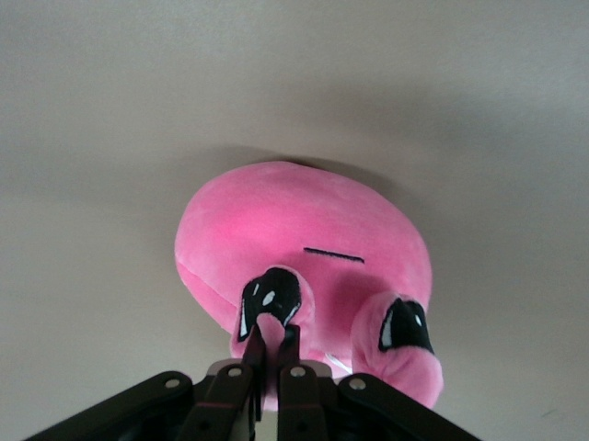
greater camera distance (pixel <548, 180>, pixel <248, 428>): pixel <548, 180>
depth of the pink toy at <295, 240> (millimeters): 194
